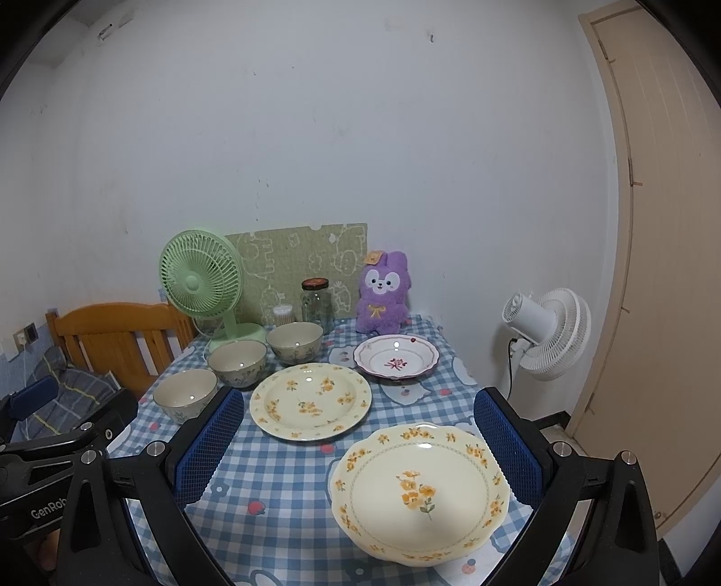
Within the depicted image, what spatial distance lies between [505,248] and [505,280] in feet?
0.35

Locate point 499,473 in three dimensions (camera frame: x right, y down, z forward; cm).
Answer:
(17.6, 20.2, 26.9)

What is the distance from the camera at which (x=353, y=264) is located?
0.78 m

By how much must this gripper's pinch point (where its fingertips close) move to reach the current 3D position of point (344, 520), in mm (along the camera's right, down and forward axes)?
(-16, 196, 113)

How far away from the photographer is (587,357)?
3.295ft

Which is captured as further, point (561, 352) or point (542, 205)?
point (542, 205)

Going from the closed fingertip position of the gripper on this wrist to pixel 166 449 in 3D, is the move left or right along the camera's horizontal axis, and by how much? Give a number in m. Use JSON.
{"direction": "left", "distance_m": 0.060}

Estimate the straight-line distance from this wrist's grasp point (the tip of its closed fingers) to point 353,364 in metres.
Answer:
0.47

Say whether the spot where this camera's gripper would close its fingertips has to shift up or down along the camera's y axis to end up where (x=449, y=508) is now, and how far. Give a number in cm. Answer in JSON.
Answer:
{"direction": "down", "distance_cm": 19.9}

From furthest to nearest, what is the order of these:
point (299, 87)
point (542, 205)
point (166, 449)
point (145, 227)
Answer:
point (542, 205)
point (145, 227)
point (299, 87)
point (166, 449)

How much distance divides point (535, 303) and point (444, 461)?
570 millimetres

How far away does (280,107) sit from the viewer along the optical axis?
1.945ft

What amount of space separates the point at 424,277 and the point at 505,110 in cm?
63.4

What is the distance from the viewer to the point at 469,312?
85.9 centimetres

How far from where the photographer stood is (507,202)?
2.420 ft

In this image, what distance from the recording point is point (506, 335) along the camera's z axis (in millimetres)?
905

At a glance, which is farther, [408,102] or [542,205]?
[542,205]

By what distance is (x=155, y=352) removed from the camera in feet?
2.62

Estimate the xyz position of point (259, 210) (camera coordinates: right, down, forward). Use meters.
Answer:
(-0.271, -0.276, 0.700)

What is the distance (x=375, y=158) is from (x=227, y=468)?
76.9 cm

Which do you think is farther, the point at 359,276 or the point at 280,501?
the point at 359,276

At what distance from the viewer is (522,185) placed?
0.72 m

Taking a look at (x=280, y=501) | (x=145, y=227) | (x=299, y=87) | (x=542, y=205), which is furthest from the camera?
(x=542, y=205)

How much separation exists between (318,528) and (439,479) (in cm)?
16.5

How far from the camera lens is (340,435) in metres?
0.40

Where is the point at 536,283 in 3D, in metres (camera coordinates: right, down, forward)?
(0.636, -0.094, 0.844)

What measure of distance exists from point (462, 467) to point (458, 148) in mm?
785
